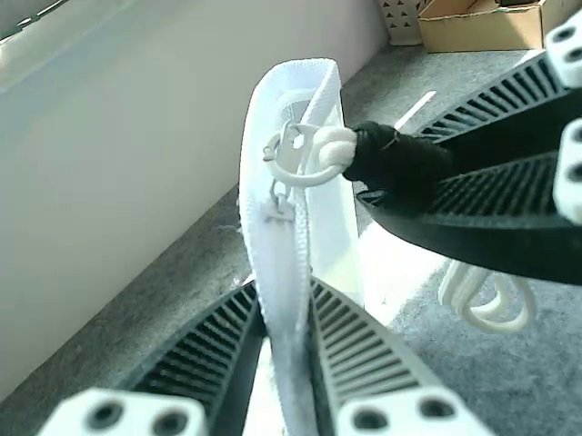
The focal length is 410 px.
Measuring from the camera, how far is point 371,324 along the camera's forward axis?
9.5cm

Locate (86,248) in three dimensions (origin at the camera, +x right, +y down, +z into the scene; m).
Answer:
(-0.231, 0.036, 0.466)

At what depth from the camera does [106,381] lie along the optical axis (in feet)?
1.32

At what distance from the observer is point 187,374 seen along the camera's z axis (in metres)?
0.09

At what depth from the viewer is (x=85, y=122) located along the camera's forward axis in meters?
0.42

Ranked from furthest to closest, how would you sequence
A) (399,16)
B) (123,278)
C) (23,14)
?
(399,16)
(123,278)
(23,14)

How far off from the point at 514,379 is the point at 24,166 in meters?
0.45

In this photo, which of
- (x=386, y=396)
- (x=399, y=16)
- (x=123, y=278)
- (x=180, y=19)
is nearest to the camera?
(x=386, y=396)

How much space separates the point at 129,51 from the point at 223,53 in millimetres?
108

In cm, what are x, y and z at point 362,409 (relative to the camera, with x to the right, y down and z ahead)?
(1.2, 3.3, 7.0)

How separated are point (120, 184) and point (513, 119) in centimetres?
43.6

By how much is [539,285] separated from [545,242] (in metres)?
0.23

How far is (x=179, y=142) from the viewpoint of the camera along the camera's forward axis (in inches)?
19.29

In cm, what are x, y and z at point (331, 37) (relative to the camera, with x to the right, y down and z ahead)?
(5.6, -24.9, 57.1)

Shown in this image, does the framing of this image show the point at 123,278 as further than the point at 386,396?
Yes

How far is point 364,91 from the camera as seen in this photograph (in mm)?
587

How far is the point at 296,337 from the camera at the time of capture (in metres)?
0.11

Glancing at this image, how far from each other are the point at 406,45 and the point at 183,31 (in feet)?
1.13

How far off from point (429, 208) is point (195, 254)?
0.41m

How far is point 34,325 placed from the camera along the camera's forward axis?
458mm

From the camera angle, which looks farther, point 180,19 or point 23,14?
point 180,19

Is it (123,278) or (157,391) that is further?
(123,278)

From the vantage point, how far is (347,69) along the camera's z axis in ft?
1.99
